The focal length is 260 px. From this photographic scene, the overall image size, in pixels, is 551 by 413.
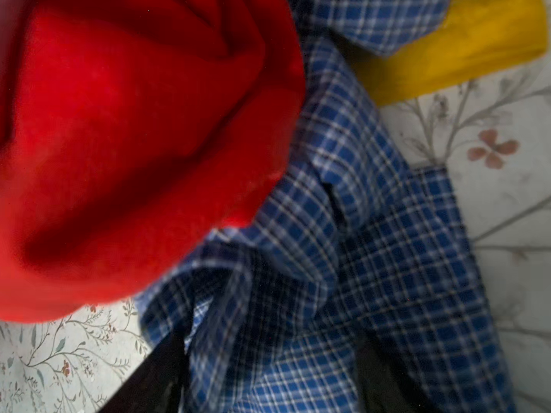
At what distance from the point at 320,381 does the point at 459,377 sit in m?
0.046

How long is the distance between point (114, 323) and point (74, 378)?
0.095 metres

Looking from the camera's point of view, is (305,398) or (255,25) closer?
(255,25)

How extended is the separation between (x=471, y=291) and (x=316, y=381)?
6.3cm

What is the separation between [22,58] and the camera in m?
0.040

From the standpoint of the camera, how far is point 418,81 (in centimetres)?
9.3

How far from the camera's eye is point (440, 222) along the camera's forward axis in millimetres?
88

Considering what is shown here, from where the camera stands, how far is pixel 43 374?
0.951 feet

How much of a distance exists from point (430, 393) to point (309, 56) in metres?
0.107

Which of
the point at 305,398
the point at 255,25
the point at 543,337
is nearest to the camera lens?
the point at 255,25

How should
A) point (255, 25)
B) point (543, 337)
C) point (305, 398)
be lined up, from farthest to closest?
point (305, 398), point (543, 337), point (255, 25)

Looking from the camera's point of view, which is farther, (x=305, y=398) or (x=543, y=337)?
(x=305, y=398)

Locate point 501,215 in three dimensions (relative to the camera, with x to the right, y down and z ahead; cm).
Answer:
(7.3, 0.2, 8.5)

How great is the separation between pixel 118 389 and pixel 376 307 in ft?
0.265

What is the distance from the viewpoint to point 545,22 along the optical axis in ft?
0.252

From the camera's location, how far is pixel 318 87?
2.81 inches

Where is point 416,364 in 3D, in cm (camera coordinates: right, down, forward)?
(4.7, 4.9, 8.9)

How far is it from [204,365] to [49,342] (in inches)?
12.26

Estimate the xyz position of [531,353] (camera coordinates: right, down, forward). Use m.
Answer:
(0.078, 0.042, 0.083)

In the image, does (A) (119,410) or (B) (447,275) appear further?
(B) (447,275)

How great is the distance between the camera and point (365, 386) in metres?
0.088

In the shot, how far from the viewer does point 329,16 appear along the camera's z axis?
7.3 centimetres

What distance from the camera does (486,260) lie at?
88mm
